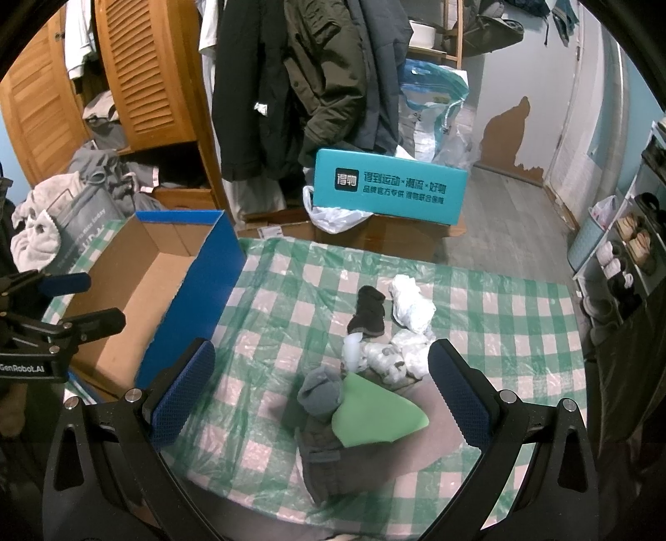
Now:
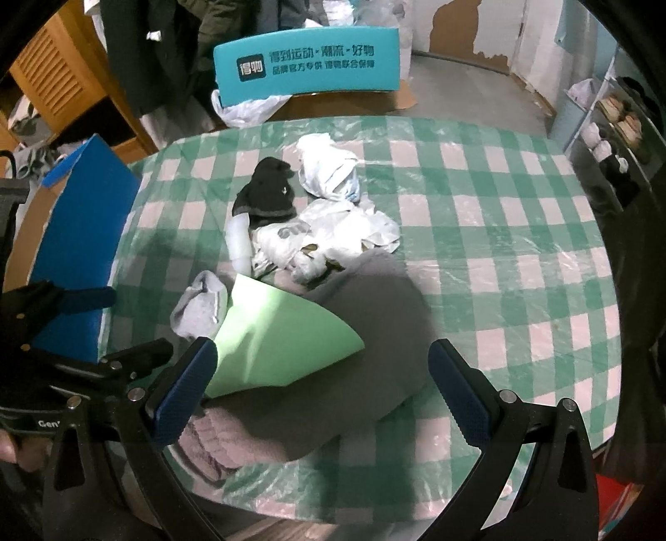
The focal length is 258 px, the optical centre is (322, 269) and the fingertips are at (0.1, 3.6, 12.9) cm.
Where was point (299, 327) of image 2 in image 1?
[399, 411]
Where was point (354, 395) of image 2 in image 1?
[417, 451]
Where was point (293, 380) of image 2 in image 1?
[394, 439]
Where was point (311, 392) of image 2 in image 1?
[394, 448]
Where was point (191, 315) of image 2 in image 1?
[318, 395]
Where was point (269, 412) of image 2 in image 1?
[371, 458]
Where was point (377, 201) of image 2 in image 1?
[437, 333]
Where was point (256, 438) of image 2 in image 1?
[362, 474]
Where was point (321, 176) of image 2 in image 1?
[412, 317]
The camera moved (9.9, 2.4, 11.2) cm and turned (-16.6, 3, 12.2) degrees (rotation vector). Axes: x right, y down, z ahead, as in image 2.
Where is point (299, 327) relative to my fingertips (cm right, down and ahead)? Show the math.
Same point in image 1: (399, 411)
Lens distortion: too large to triangulate
Depth by eye ≈ 14.3 cm
Right of the camera = (x − centre x) × depth ÷ focal length = (299 − 322) × 14.3 ÷ 258 = -1.3 cm
Down from the camera = (y − centre y) × depth ÷ focal length = (327 − 269) × 14.3 ÷ 258 = 3.2 cm
Offset = (right, down, depth) − fingertips = (-1.3, 3.2, 14.3) − (0.1, 3.6, 12.9) = (-1.4, -0.4, 1.4) cm
Between the fingers? maybe
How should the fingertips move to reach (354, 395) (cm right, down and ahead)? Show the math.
Same point in image 1: (417, 451)
Lens distortion: too large to triangulate
Depth by eye ≈ 14.3 cm
Right of the camera ≈ 2.0 cm
Down from the camera ≈ 7.7 cm
Offset = (right, down, depth) − fingertips = (2.0, 7.7, 14.3) − (0.1, 3.6, 12.9) = (1.9, 4.1, 1.4) cm
Between the fingers? no
